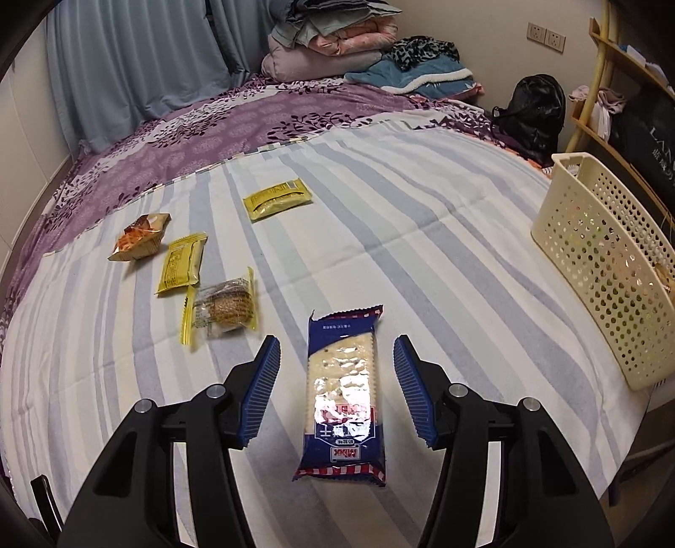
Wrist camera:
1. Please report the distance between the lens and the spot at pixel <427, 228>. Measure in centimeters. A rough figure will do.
Its depth is about 26 cm.
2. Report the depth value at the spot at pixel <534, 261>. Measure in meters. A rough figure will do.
Approximately 0.22 m.
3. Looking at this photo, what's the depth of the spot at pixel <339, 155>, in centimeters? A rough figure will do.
The spot at pixel <339, 155> sits about 39 cm away.
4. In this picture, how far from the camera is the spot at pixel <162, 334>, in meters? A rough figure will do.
The camera is 0.20 m from the spot at pixel <162, 334>.
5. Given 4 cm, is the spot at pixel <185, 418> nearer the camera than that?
no
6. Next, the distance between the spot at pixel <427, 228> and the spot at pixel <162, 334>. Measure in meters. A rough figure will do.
approx 0.28 m
